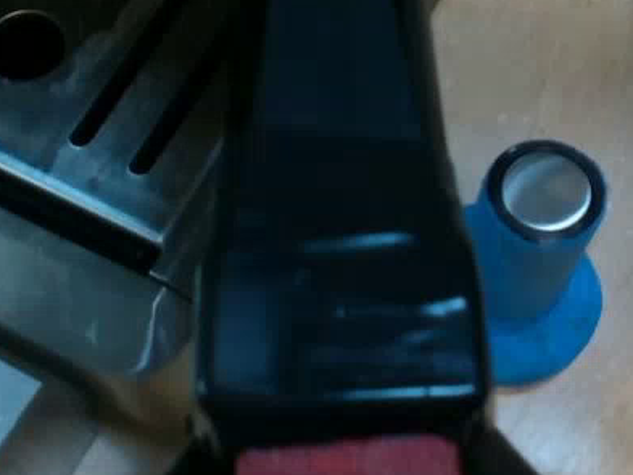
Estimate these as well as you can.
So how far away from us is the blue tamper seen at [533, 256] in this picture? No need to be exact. 21 centimeters.
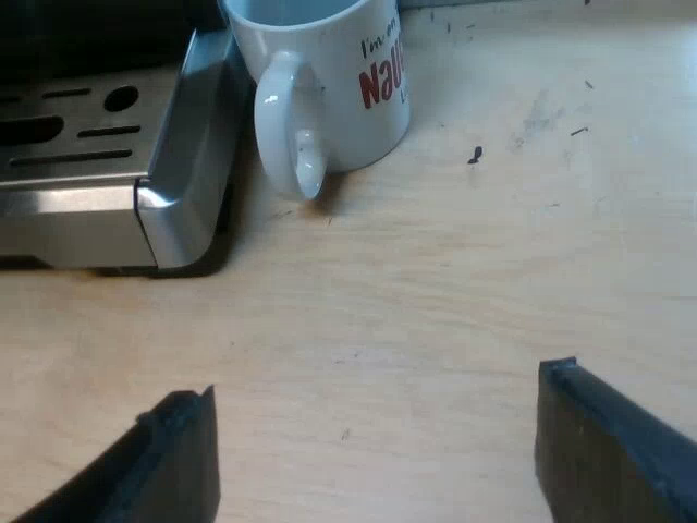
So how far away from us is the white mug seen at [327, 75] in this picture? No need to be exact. 31 centimeters.
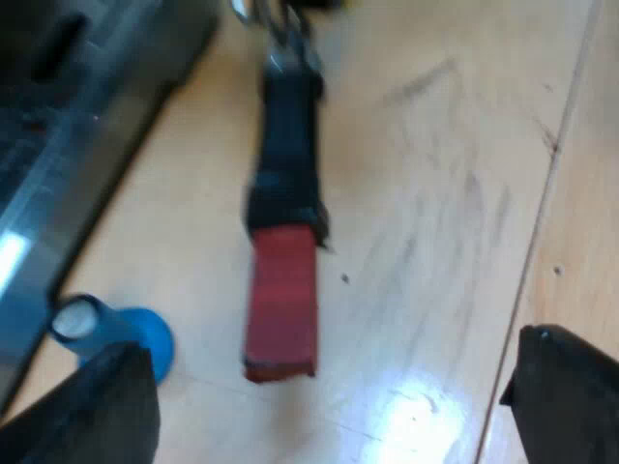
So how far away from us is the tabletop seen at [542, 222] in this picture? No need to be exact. 33 centimeters.
